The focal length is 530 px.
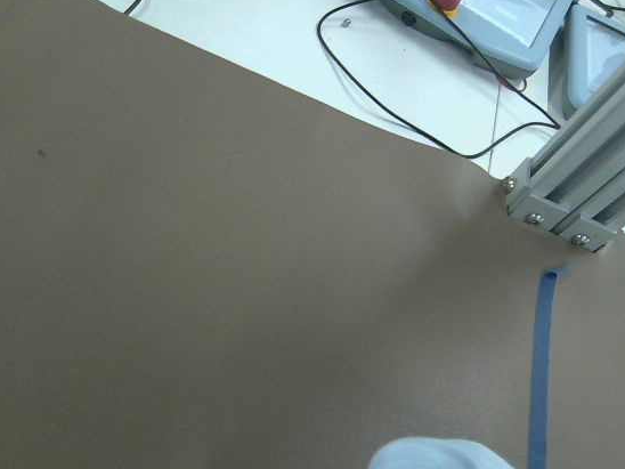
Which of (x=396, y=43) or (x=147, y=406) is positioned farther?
(x=396, y=43)

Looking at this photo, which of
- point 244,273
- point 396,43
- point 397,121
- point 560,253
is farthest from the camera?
point 396,43

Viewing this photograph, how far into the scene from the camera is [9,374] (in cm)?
20.5

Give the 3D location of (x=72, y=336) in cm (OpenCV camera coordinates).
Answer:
(-9.9, 4.2, 22.0)

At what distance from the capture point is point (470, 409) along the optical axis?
248 millimetres

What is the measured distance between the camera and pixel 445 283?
0.943 feet

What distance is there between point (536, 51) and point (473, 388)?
1.535ft

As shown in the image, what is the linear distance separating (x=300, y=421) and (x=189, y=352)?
5.6 centimetres

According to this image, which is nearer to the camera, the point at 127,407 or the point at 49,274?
the point at 127,407

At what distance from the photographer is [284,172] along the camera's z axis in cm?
30.0

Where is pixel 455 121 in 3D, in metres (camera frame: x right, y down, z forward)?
(0.145, -0.114, 0.538)

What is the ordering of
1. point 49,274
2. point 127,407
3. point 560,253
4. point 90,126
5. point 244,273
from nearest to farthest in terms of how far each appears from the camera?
point 127,407
point 49,274
point 244,273
point 90,126
point 560,253

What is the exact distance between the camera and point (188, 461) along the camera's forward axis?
0.674 feet

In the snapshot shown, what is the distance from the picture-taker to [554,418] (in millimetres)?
260

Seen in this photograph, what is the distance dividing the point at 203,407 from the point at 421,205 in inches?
6.70

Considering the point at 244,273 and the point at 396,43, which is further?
the point at 396,43

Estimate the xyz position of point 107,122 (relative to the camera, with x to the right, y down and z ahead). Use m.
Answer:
(-0.108, -0.059, 0.284)

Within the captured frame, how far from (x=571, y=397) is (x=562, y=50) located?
53.3 centimetres

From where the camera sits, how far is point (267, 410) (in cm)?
22.4

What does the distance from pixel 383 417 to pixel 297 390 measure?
0.041m

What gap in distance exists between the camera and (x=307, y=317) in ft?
0.833

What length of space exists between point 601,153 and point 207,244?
0.210 metres

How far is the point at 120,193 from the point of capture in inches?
10.37
